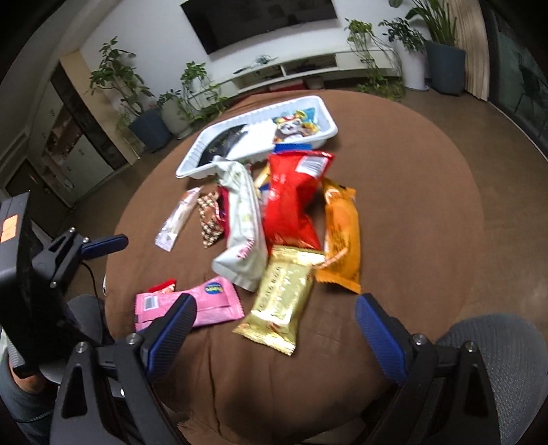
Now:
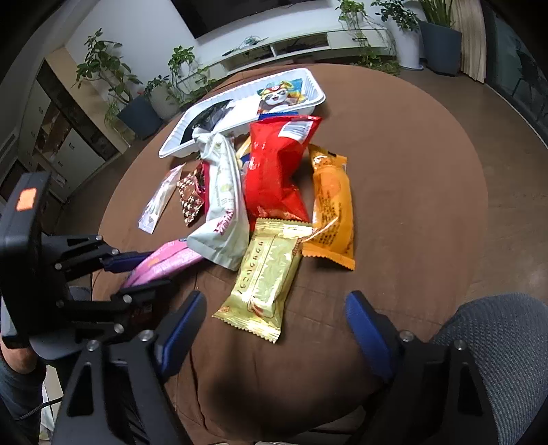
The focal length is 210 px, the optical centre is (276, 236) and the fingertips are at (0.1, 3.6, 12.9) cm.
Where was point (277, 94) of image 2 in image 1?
[292, 124]
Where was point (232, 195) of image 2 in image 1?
[253, 225]
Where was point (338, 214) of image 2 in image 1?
[347, 245]
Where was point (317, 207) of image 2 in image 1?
[329, 238]
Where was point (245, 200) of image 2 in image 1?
[264, 228]
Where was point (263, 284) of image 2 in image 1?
[281, 304]
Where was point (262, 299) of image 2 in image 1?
[280, 317]
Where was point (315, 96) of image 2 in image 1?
[327, 127]
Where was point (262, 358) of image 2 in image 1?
[277, 369]
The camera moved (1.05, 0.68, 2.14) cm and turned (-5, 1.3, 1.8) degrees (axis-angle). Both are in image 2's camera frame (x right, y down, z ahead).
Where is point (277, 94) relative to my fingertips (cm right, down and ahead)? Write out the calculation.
Same point in image 1: (292, 124)
Lens distortion: too large to triangulate
Estimated depth ≈ 24.4 cm
Right of the camera ≈ 0.2 cm
Down from the camera ≈ -19.8 cm
From the fingertips = (right, down, depth) - fingertips = (0.2, -19.8, 24.4) - (0.1, 3.6, 12.9) = (0.1, -23.4, 11.5) cm
Is that point where the fingertips would close? no
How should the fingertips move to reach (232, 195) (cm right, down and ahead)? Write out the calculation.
Same point in image 1: (253, 225)
Lens distortion: too large to triangulate
Estimated depth ≈ 17.1 cm
Right of the camera ≈ -3.7 cm
Down from the camera ≈ -3.5 cm
From the fingertips = (right, down, depth) - fingertips = (-3.7, -3.5, 17.1) - (0.1, 3.6, 12.9) = (-3.8, -7.1, 4.2) cm
Is that point where the fingertips would close? no
